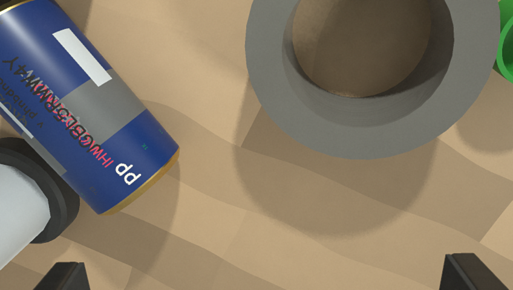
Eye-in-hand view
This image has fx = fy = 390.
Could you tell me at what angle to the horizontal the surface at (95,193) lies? ~5°
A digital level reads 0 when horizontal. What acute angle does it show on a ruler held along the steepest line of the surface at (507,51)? ~0°
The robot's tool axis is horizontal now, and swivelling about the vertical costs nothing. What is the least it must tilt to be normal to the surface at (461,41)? ~90°
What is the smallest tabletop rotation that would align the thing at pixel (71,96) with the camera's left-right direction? ~52°
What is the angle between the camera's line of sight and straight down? ~28°
